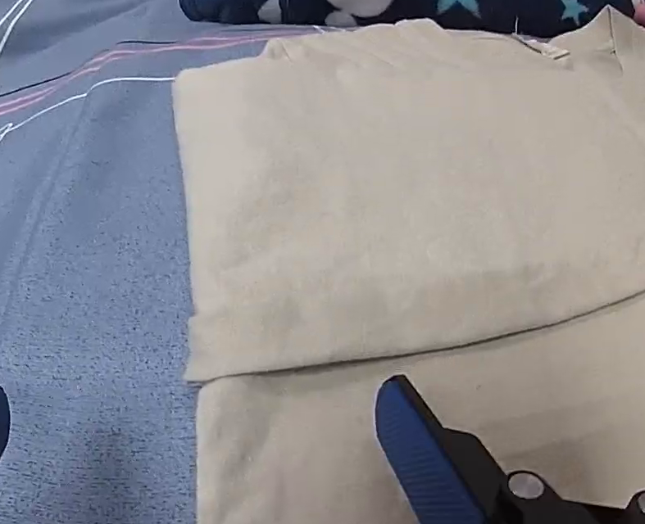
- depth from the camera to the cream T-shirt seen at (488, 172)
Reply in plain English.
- The cream T-shirt seen at (488, 172) has a depth from the camera of 200 mm.
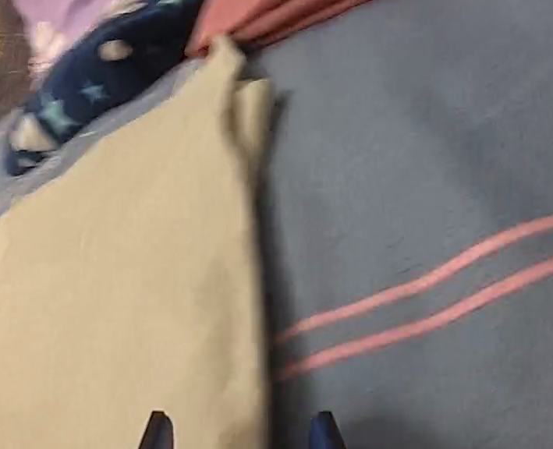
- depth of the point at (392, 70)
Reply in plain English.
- The point at (392, 70) has a depth from the camera of 205 mm.
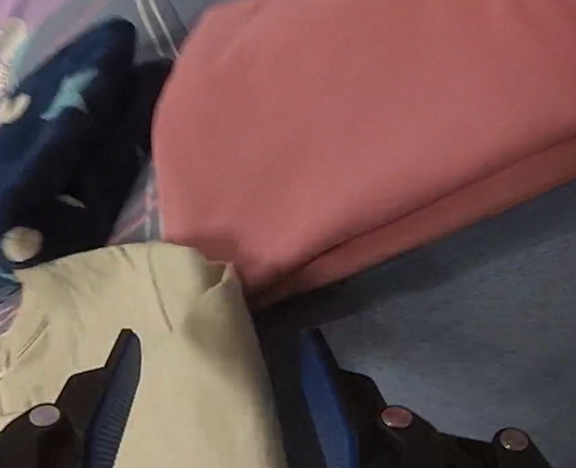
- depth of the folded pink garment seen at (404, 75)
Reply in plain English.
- The folded pink garment seen at (404, 75) has a depth from the camera of 124 mm.
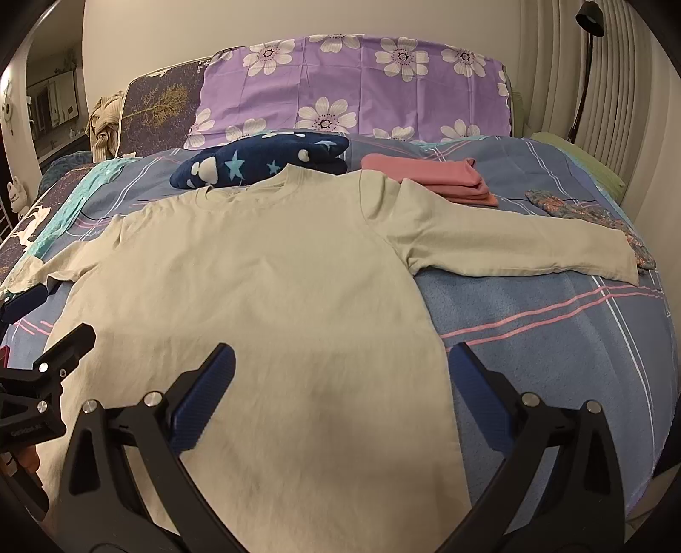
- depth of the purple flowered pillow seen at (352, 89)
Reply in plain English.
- The purple flowered pillow seen at (352, 89) has a depth from the camera of 880 mm.
